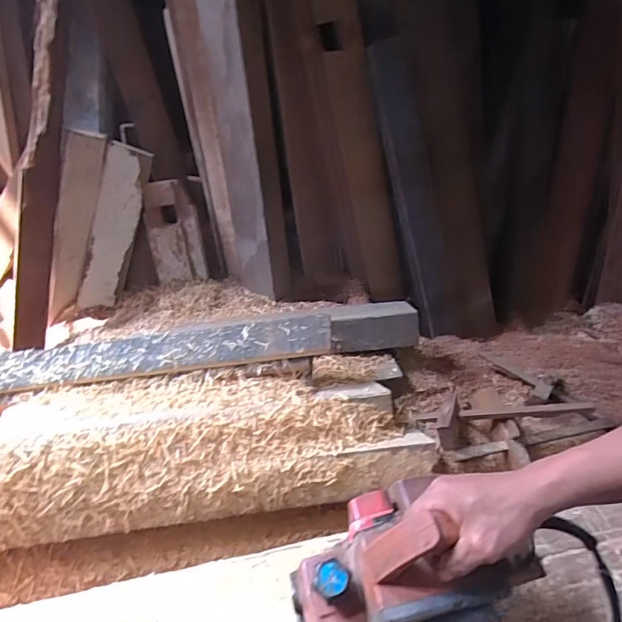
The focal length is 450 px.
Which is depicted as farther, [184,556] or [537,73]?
[537,73]

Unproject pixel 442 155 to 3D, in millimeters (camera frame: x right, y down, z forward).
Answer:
(352, -415, 1209)

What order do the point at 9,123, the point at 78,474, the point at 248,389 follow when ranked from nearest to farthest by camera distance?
the point at 78,474
the point at 248,389
the point at 9,123

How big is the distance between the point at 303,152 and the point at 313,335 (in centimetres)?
46.9

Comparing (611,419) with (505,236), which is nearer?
(611,419)

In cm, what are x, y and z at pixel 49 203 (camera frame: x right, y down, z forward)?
(-61.1, -25.2, 105.3)

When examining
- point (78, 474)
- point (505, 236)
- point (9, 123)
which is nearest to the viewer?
point (78, 474)

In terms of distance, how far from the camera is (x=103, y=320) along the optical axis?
3.989 ft

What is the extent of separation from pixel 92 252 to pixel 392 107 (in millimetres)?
822

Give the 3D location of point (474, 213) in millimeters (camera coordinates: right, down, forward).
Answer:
(491, -292, 1358)

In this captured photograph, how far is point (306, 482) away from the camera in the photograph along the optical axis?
716mm

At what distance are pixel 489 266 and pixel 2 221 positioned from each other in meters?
1.40

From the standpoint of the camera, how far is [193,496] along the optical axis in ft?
2.27

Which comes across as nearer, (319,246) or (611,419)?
(611,419)

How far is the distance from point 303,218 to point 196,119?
0.36 metres

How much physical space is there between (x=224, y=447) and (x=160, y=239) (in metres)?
0.66

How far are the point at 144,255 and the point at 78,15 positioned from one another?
1.765 ft

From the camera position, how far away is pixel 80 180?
106.3 cm

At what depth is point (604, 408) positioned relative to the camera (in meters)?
0.96

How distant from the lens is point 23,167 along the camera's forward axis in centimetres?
100.3

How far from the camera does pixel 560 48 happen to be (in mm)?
1130

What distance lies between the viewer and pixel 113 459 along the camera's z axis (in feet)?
2.25

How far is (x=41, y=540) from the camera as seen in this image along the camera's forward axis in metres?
0.67
